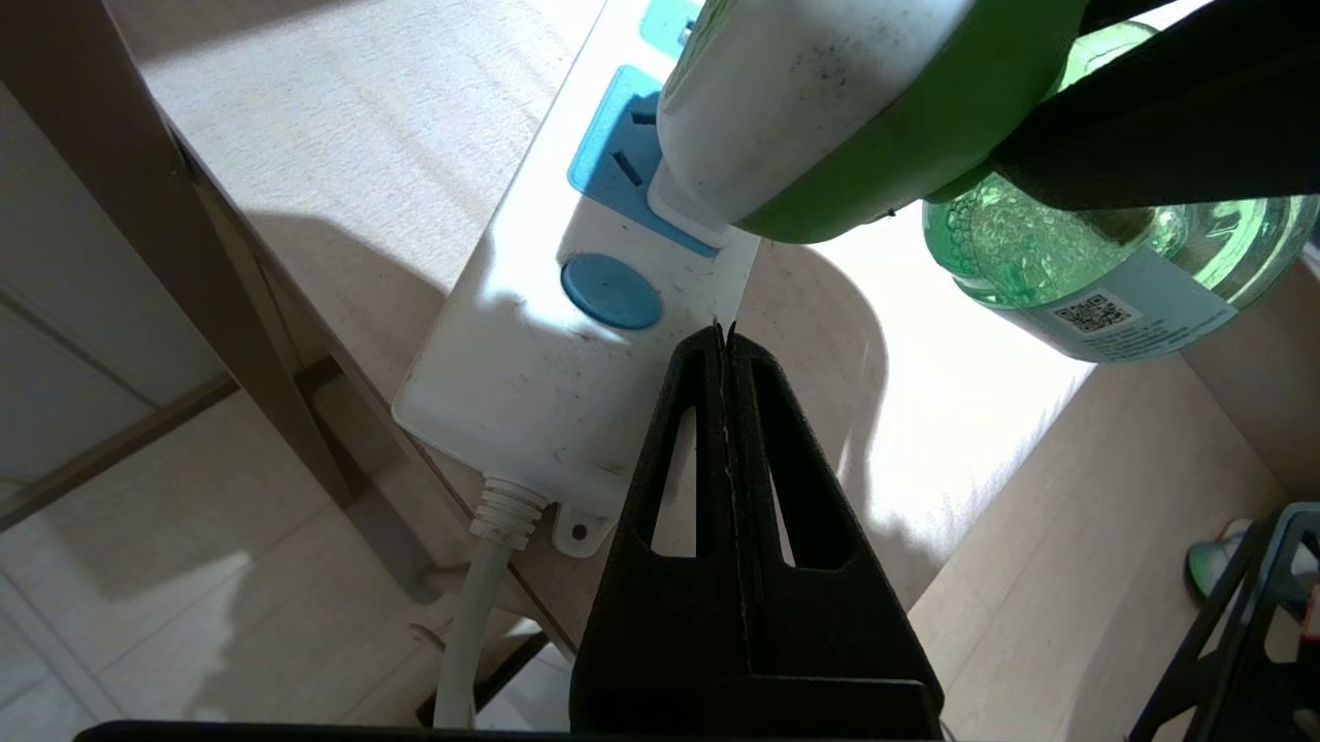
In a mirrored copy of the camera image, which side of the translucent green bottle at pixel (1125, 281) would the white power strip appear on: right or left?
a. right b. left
a
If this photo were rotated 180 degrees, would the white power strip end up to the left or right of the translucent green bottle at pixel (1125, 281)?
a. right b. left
a
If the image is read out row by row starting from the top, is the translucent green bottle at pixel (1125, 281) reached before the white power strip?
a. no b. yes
b
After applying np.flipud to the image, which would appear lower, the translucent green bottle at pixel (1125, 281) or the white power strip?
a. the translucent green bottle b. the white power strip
a
